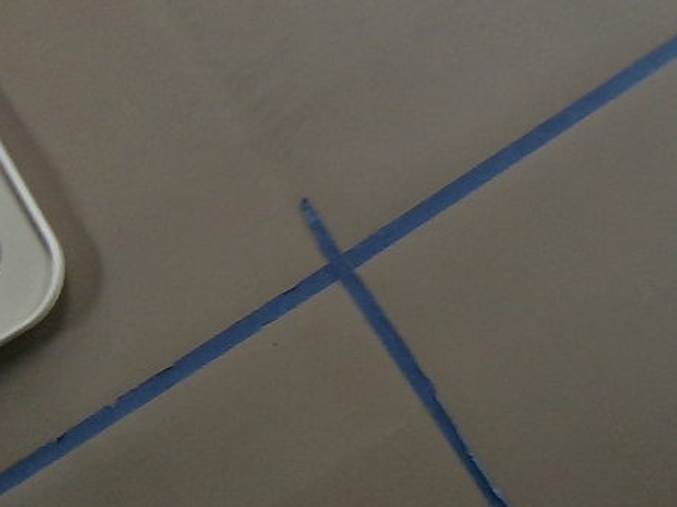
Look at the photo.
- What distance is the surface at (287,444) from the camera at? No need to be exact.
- 34cm.
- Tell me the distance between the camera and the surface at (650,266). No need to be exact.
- 34cm or so.
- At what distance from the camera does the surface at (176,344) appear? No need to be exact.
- 35cm from the camera.
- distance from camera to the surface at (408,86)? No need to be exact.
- Roughly 37cm.
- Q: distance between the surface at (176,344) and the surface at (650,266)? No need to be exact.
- That's roughly 24cm.
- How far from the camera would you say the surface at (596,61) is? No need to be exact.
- I'd estimate 36cm.
